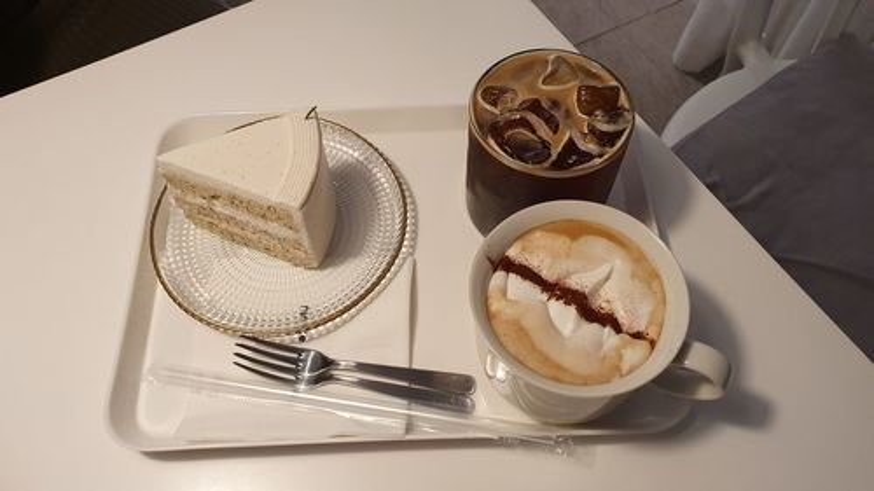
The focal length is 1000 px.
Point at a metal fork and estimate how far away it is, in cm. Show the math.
Location: (371, 385)
Edges: (235, 362), (474, 406)
Apparent span = √((474 - 235)² + (406 - 362)²) = 243 px
Real span ≈ 13.5 cm
Depth = focal length · real span / apparent span = 1000 · 13.5 / 243 = 55.6 cm
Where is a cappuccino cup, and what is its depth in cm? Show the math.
Location: (584, 315)
Edges: (476, 255), (724, 388)
Apparent span = √((724 - 476)² + (388 - 255)²) = 281 px
Real span ≈ 14.3 cm
Depth = focal length · real span / apparent span = 1000 · 14.3 / 281 = 50.9 cm
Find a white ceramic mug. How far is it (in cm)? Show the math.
Location: (595, 401)
Edges: (472, 268), (721, 390)
Apparent span = √((721 - 472)² + (390 - 268)²) = 277 px
Real span ≈ 14.0 cm
Depth = focal length · real span / apparent span = 1000 · 14.0 / 277 = 50.5 cm
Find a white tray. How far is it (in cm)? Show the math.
Location: (429, 311)
Edges: (119, 364), (654, 228)
Apparent span = √((654 - 119)² + (364 - 228)²) = 552 px
Real span ≈ 32.4 cm
Depth = focal length · real span / apparent span = 1000 · 32.4 / 552 = 58.7 cm
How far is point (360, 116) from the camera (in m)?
0.661
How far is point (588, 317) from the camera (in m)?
0.506
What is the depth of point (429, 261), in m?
0.607
